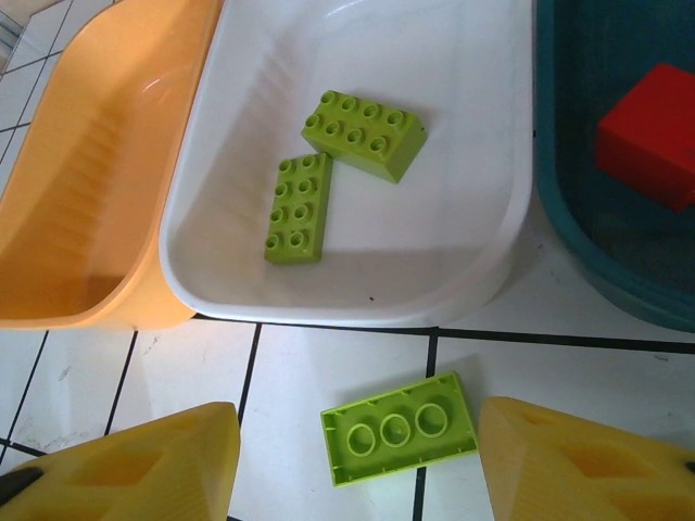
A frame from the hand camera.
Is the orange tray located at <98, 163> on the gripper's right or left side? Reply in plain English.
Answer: Hmm, left.
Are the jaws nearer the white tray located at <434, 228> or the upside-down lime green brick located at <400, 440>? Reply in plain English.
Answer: Pretty sure it's the upside-down lime green brick.
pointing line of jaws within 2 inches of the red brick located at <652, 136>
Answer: No
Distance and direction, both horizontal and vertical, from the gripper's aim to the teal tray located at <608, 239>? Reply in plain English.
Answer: 4.1 inches to the right and 0.2 inches up.
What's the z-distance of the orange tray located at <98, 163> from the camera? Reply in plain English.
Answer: The camera is 13.4 inches from the orange tray located at <98, 163>.
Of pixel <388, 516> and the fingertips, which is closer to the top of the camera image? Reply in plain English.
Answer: The fingertips are nearer the top of the camera image than pixel <388, 516>.
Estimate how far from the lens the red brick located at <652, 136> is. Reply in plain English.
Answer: That's 5.9 inches.
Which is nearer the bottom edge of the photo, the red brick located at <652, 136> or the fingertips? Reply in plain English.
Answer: The fingertips are closer to the bottom edge than the red brick located at <652, 136>.
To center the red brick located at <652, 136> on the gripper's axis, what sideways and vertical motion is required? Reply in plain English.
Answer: To center the red brick located at <652, 136> on the tool axis, the gripper moves 4.2 inches to the right and 1.8 inches up.
